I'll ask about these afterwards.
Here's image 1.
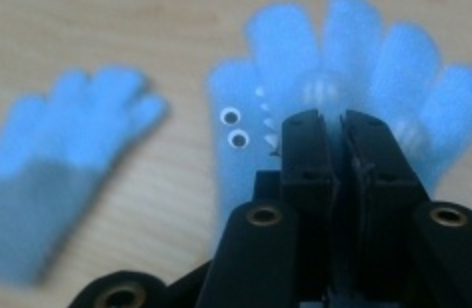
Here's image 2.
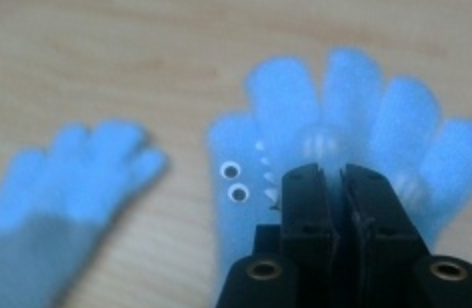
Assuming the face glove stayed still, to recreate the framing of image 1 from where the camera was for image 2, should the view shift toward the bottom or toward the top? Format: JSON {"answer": "toward the bottom"}
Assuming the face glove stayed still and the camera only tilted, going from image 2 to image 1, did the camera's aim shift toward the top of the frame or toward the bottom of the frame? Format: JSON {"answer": "toward the bottom of the frame"}
